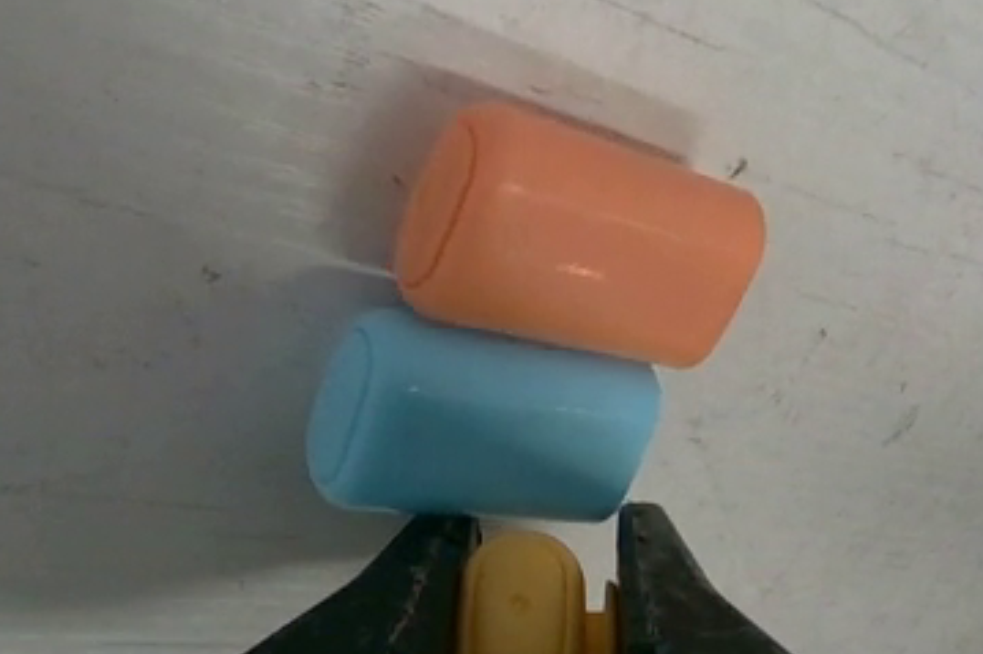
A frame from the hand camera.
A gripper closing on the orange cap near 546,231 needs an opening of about 2.3 cm.
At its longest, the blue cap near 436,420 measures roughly 3.9 cm.
